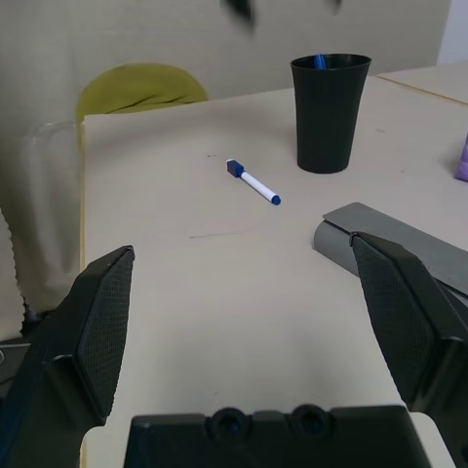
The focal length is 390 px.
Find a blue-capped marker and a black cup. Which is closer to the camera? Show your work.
Blue-capped marker: pixel (235, 168), depth ≈ 42.9 cm
Black cup: pixel (329, 93), depth ≈ 37.0 cm
Comparison: 37.0 < 42.9
Closer to the camera: black cup
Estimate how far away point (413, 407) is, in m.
0.087
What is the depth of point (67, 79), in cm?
99.4
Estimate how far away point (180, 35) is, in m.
1.034
